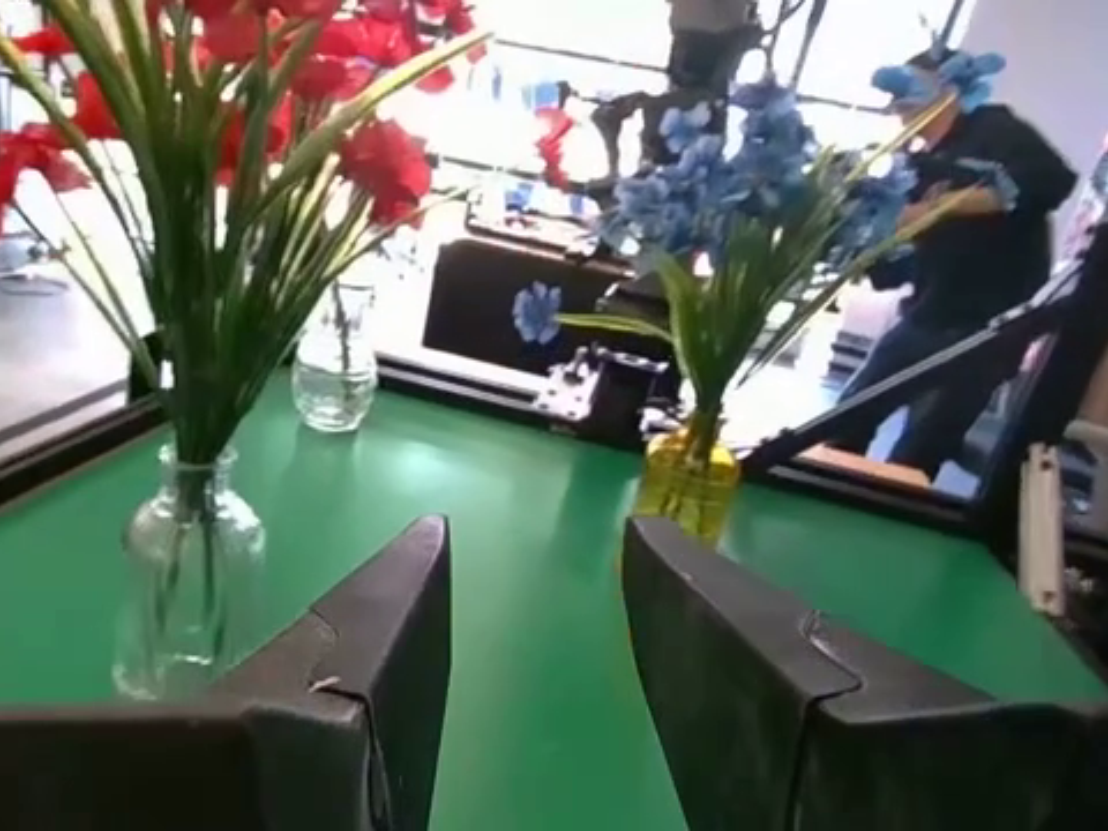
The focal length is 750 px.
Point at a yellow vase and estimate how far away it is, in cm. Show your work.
Location: (689, 474)
Endpoints: (644, 459), (734, 488)
Size in the image = sqrt((734 - 644)^2 + (488 - 459)^2) = 95 px
Actual size ≈ 6.2 cm
Depth = focal length * actual size / size in the image = 750 * 6.2 / 95 = 48.9 cm
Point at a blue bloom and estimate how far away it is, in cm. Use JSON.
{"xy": [536, 303], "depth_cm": 46.1}
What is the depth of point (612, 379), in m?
0.740
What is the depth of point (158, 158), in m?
0.232
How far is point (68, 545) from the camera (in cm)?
44.2
